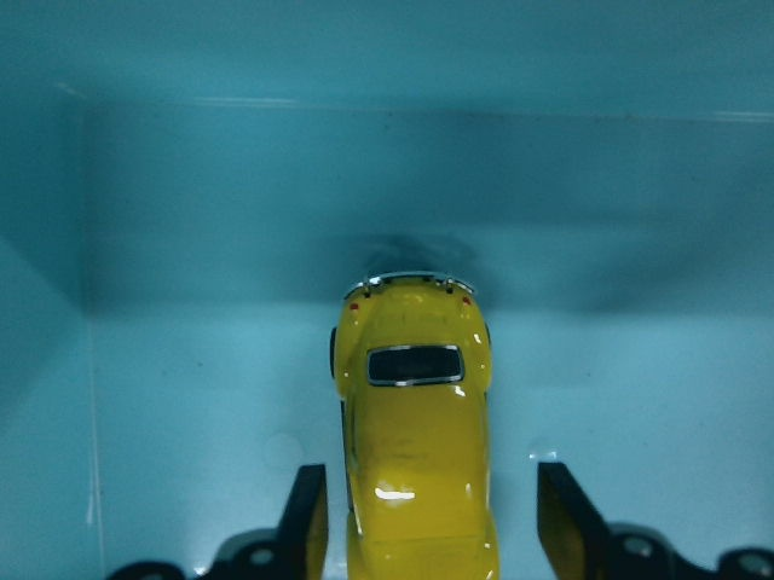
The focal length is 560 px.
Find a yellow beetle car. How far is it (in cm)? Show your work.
Pixel: (409, 338)
Endpoints: (344, 429), (488, 424)
Apparent size = √((488 − 344)² + (429 − 424)²) = 144 px
True size ≈ 4.0 cm
Distance = focal length × true size ÷ apparent size = 560 × 4.0 ÷ 144 = 15.6 cm
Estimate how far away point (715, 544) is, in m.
0.195
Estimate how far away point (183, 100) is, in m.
0.175
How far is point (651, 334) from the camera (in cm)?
18.6
